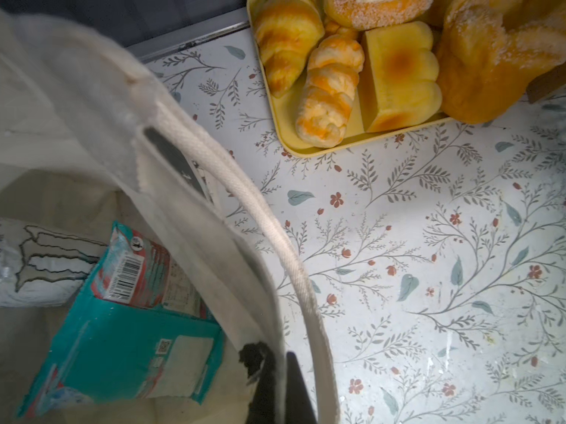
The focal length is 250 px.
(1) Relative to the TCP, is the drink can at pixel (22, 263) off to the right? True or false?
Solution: false
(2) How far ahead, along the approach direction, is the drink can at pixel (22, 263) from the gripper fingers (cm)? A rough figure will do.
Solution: 7 cm
